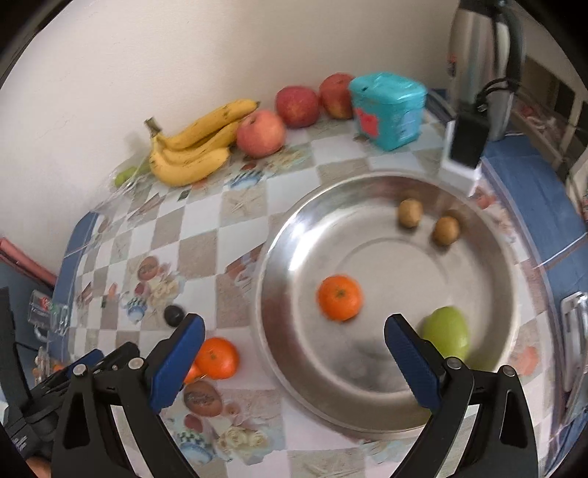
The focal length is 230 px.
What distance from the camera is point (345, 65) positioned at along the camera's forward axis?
0.297 metres

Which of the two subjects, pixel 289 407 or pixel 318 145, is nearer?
pixel 289 407

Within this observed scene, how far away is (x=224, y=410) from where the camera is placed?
0.567 feet

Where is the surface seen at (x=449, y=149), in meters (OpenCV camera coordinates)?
(0.173, -0.115, 0.185)

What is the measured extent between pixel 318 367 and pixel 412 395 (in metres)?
0.085

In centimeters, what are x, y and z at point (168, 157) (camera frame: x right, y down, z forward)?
(-22.8, -17.4, 34.0)

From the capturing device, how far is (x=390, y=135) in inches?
9.22

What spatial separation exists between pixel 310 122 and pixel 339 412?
0.374 meters

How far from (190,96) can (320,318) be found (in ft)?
1.446

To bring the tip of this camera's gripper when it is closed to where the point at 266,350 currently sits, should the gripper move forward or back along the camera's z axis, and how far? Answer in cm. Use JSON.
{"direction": "forward", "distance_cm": 3.1}

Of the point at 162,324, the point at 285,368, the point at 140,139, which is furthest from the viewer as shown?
the point at 140,139

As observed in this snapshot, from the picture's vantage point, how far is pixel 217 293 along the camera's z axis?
233 millimetres

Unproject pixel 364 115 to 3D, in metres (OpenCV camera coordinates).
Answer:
(0.091, -0.175, 0.239)

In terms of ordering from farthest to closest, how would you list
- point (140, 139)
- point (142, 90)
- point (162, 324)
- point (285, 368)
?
point (140, 139) → point (142, 90) → point (162, 324) → point (285, 368)

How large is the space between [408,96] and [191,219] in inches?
12.74

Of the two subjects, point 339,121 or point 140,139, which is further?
point 140,139

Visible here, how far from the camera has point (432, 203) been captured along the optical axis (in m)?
0.192

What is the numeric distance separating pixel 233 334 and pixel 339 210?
0.534ft

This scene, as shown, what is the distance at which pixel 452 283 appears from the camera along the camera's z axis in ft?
0.553

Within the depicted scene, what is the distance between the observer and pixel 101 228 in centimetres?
41.0

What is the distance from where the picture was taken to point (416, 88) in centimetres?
18.4

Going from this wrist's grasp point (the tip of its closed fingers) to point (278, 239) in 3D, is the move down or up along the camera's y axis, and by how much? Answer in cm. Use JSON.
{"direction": "up", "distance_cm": 4.9}

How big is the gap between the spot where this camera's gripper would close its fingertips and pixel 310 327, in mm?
69

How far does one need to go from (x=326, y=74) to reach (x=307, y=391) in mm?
464

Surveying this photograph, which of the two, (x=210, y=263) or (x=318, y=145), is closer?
(x=210, y=263)

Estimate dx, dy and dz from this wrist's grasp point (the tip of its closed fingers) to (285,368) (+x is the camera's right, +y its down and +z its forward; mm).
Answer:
(-7, 52, 28)

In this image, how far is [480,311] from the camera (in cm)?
14.4
